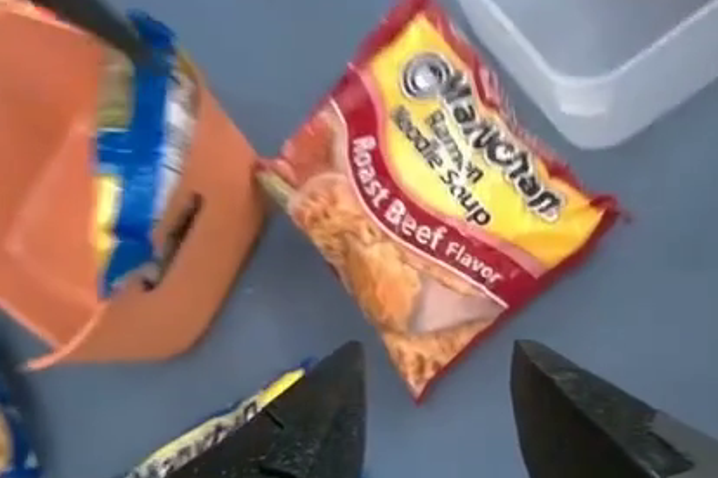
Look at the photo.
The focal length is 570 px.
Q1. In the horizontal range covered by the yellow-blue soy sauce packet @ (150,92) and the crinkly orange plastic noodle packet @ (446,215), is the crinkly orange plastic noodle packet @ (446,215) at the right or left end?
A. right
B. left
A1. A. right

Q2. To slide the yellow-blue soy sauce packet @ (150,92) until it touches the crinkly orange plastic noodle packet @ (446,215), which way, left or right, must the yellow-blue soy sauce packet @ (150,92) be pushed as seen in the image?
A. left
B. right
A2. B. right

